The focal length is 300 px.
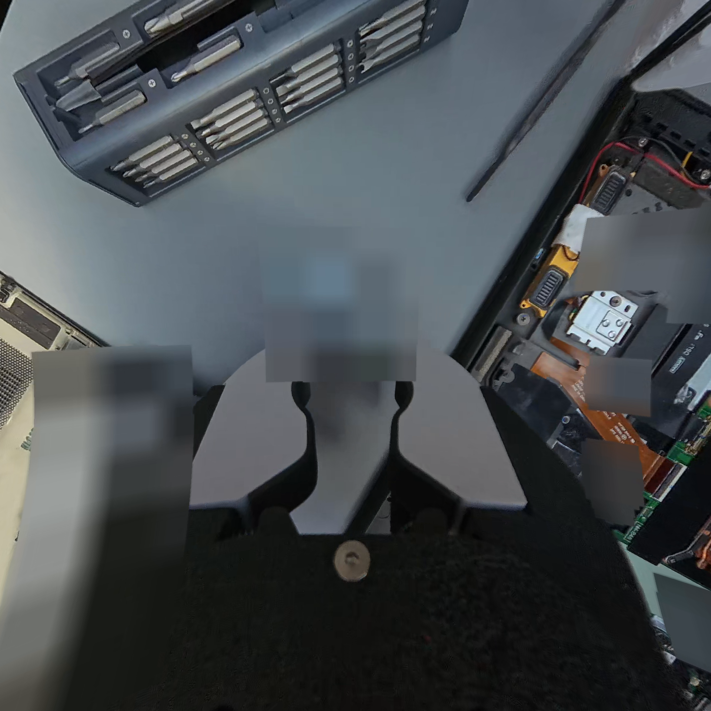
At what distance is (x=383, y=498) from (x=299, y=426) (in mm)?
101

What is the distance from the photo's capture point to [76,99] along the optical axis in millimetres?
108

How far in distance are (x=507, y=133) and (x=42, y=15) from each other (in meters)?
0.224

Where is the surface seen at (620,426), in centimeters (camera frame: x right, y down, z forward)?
(13.1, 3.5, 14.8)

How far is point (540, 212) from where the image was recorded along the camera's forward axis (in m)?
0.146

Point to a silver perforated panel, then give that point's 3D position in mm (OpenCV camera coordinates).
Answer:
(15, 365), at (-179, 5, 157)

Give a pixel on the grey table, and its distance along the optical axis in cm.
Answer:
[365,184], 14.6 cm

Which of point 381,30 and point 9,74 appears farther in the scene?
point 9,74

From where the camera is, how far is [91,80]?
107 mm

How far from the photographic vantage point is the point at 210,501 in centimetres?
6.2

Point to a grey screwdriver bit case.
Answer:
[230, 96]

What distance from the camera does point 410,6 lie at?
11.2cm

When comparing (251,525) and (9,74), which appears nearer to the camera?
(251,525)

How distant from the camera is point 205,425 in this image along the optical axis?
0.079 meters

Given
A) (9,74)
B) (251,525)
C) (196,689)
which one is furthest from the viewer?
(9,74)

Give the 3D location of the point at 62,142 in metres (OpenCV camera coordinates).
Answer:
(-0.106, -0.077, 0.108)

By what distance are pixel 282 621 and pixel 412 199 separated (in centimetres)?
15.9

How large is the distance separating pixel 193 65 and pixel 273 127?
0.038 metres

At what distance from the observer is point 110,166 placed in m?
0.119

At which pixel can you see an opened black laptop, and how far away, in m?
[496,327], 0.146 m

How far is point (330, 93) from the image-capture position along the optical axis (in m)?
0.134
